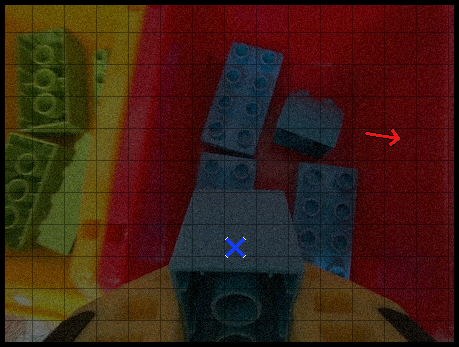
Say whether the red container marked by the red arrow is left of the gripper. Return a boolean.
false

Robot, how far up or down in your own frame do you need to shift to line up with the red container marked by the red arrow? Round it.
up 3 centimetres

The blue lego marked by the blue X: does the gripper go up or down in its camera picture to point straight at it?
up

